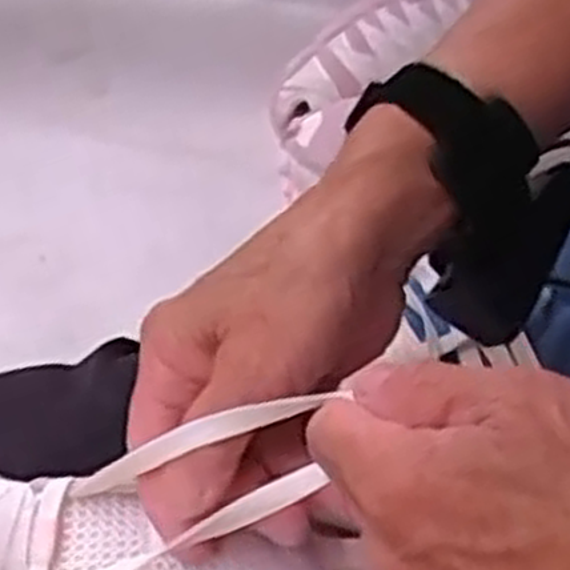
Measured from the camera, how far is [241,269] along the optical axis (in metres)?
0.342

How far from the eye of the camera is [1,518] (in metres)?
0.365

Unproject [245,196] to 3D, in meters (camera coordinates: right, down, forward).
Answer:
(-0.039, -0.086, 1.022)

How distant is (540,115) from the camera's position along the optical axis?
1.227ft

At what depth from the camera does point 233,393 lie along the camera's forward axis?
330mm

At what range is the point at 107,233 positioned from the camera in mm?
987

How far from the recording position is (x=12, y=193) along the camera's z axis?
101.1 cm

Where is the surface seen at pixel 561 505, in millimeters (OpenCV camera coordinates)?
(62, 50, 249)

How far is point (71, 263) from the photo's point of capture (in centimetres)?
96.1

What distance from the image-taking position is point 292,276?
0.332 meters

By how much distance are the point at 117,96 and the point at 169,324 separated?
2.599ft

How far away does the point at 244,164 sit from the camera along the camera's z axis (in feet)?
3.422

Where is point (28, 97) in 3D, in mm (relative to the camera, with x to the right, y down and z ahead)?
(-272, -198, 1091)
